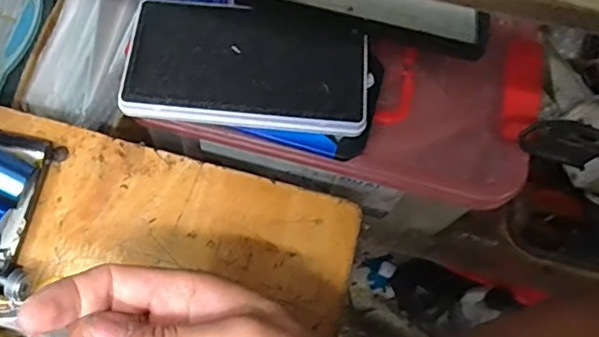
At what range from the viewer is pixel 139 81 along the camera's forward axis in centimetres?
40.6

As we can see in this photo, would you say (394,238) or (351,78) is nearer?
(351,78)

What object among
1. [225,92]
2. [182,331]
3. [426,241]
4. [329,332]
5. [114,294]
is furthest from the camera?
[426,241]

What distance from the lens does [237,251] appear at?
360 millimetres

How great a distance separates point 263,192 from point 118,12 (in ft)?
0.838

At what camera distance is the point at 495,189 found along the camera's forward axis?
0.430m

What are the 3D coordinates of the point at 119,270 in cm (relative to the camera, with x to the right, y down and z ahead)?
(-8.1, 4.6, 24.8)

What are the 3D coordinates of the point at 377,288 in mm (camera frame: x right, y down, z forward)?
(122, 193, 953)

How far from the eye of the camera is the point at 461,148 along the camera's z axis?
0.450 m

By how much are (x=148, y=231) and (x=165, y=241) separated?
0.013 metres

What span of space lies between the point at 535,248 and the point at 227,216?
10.76 inches

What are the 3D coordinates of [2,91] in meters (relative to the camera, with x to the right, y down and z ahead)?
(-0.275, -0.071, 0.491)

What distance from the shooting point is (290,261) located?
36.3 centimetres

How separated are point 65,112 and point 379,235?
12.46 inches

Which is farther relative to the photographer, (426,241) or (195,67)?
(426,241)

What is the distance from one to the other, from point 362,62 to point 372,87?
0.020 m

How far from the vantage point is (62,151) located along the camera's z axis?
1.223ft

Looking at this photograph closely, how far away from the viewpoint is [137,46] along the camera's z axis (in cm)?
41.8

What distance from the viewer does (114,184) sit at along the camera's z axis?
366 millimetres

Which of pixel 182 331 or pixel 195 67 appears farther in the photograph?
pixel 195 67

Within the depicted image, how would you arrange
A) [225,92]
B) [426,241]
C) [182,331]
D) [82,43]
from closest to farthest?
[182,331] < [225,92] < [82,43] < [426,241]

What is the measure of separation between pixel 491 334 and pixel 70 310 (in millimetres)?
201

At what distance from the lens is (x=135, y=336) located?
216 mm
